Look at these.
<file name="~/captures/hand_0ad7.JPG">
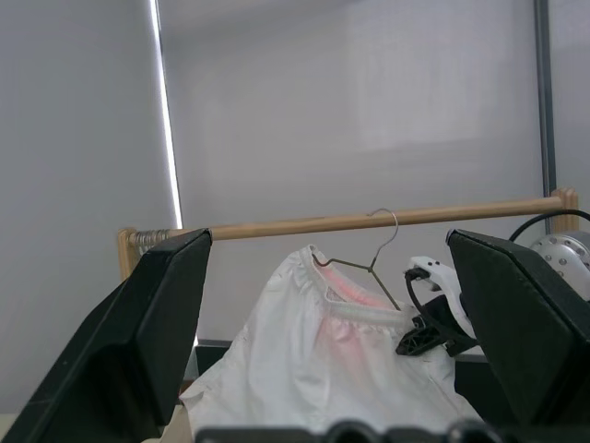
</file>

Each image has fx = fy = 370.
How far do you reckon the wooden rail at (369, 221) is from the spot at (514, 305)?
Straight line: 0.586 m.
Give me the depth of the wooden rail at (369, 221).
0.654 m or so.
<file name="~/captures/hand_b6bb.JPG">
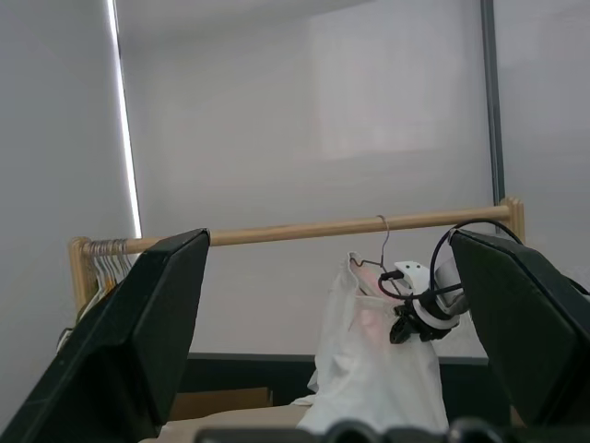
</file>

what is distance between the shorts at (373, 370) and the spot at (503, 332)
roughly 0.429 m
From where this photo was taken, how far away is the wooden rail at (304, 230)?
The depth is 0.677 m.
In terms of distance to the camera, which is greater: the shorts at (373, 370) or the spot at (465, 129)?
The spot at (465, 129) is deeper.
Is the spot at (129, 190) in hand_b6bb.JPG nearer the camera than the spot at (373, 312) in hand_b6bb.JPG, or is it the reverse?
The spot at (373, 312) in hand_b6bb.JPG is in front.
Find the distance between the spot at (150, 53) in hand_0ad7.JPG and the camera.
The depth is 1.105 m.
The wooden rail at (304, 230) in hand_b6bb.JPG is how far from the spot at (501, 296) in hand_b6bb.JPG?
Around 0.596 m, point to point.
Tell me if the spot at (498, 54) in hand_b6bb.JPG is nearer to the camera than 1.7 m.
yes
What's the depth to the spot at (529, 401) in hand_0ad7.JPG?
Approximately 0.072 m.
